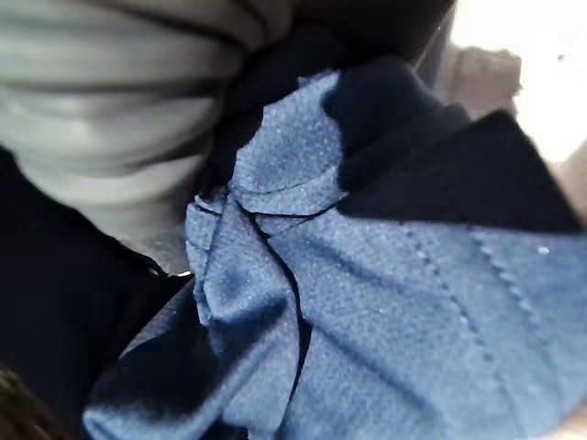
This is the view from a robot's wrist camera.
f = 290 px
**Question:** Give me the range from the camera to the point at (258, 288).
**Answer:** 66 mm, roughly.

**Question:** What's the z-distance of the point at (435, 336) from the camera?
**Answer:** Looks like 68 mm.

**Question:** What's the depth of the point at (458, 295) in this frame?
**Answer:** The depth is 67 mm.

